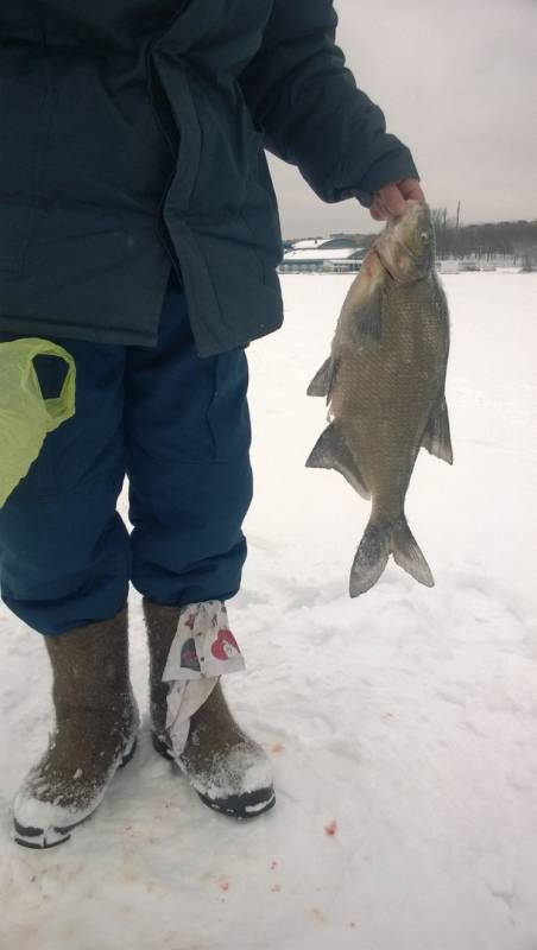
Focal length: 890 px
Report the longest visible dimension of the fish at (387,388). 524 millimeters, roughly.
In this image, is the brown felt boot at (81,732) narrower than 60 millimeters? True or false? False
How far does the boot sole at (63,831) lie from the point of view of this shot? The camera is 1135 millimeters from the boot sole at (63,831).
